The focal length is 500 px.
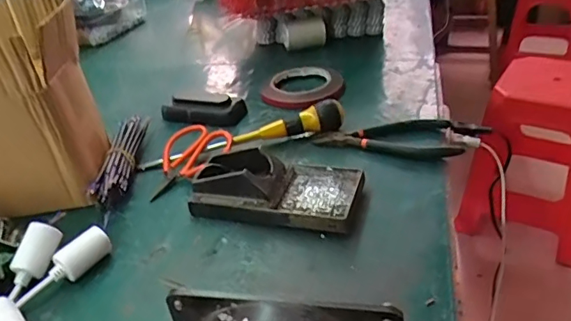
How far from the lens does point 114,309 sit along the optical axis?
0.409 m

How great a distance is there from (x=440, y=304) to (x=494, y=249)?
1123 millimetres

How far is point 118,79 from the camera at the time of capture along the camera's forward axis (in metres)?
0.877

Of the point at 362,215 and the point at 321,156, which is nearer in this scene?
the point at 362,215

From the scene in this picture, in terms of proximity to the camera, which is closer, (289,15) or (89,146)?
(89,146)

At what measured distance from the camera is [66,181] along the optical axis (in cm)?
50.2

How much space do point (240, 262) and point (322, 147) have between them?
0.608 feet

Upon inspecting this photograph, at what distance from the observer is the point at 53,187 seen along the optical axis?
1.657ft

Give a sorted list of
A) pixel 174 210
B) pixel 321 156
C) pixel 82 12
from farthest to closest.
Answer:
pixel 82 12, pixel 321 156, pixel 174 210

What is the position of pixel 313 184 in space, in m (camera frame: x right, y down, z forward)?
(0.028, 0.024, 0.499)

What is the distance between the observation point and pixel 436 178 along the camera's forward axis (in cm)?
49.8

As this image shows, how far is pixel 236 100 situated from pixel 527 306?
1.200 metres

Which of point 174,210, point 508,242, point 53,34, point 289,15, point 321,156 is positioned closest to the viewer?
point 53,34

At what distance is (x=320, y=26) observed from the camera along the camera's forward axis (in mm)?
788

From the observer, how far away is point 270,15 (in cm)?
79.5

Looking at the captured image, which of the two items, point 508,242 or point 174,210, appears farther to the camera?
point 508,242

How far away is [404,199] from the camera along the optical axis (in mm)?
483

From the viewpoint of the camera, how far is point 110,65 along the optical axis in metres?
0.906

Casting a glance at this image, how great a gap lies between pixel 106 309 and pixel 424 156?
0.338 m

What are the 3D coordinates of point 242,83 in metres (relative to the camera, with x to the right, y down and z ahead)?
(-0.066, -0.117, 0.760)

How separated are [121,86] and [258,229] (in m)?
0.511

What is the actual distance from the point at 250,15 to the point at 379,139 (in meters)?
0.338

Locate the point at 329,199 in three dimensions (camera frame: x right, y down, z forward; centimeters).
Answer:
(4.2, 3.7, 47.8)
